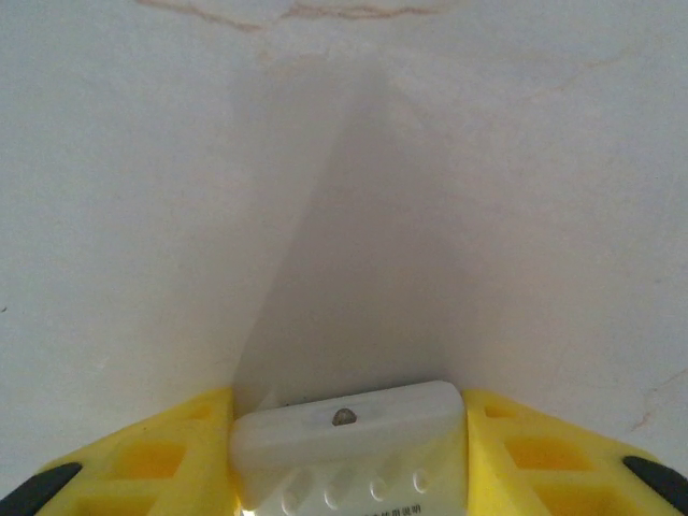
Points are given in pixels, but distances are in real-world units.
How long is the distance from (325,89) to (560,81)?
4.4 cm

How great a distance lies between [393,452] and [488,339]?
33mm

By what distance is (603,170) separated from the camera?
0.084 m

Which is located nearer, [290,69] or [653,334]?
[290,69]

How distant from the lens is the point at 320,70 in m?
0.074

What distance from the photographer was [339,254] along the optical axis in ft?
0.278

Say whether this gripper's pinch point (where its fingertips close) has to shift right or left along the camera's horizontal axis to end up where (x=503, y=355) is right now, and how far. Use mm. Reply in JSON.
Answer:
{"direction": "right", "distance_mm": 34}

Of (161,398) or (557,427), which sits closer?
(557,427)

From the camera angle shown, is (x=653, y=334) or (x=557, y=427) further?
(x=653, y=334)

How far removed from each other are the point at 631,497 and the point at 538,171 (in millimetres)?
56

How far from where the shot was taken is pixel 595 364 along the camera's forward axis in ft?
0.320

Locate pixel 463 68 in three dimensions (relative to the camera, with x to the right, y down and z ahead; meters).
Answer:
(0.021, -0.034, 0.076)

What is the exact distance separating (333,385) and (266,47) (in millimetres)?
69

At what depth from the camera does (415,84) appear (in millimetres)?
76

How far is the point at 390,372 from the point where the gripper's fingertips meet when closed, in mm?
13

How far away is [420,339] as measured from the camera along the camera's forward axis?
0.092 meters

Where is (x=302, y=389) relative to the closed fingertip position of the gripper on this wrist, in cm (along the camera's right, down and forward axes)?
(-1.1, -0.6, 0.0)

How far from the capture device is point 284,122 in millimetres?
76

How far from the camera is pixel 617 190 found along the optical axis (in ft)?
0.279

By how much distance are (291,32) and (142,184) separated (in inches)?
1.50

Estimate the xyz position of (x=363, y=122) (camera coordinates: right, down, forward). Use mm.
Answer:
(4, -25, 77)

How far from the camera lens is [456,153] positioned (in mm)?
80

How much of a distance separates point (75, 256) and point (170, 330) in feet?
0.075

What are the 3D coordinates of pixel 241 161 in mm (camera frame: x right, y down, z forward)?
(-19, -18, 78)
